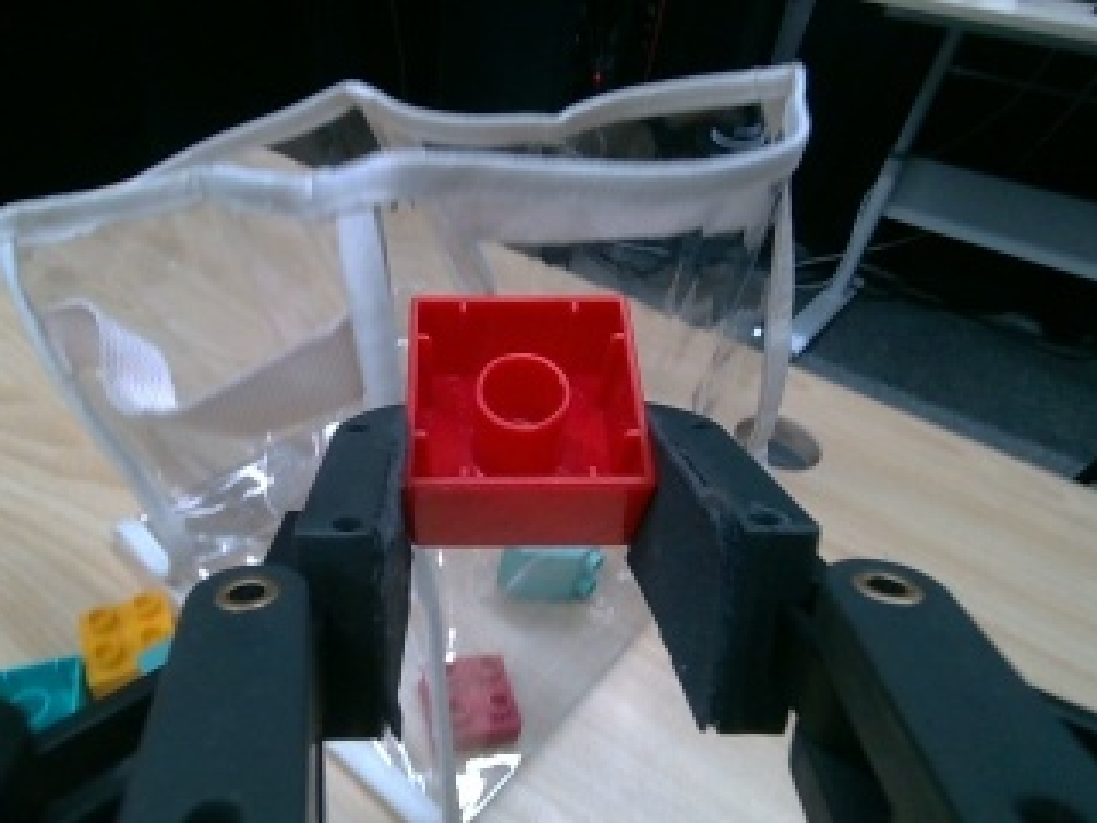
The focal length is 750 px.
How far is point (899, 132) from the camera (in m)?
1.722
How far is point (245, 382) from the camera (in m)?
0.204
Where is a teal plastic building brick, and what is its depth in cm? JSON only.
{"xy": [550, 574], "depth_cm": 32.4}
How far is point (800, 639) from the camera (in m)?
0.069
